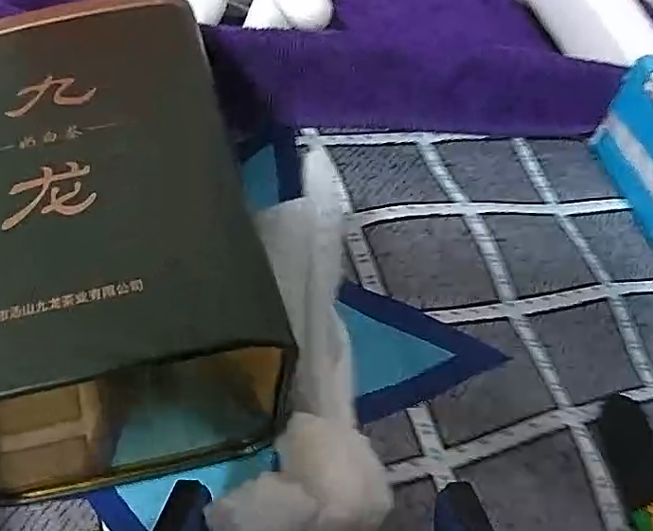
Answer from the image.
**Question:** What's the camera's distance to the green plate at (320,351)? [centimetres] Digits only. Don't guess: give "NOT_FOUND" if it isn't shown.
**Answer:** NOT_FOUND

**Question:** Along the viewing direction, how far away is the spot at (581,135)? [centimetres] Digits only.
**Answer:** 23.2

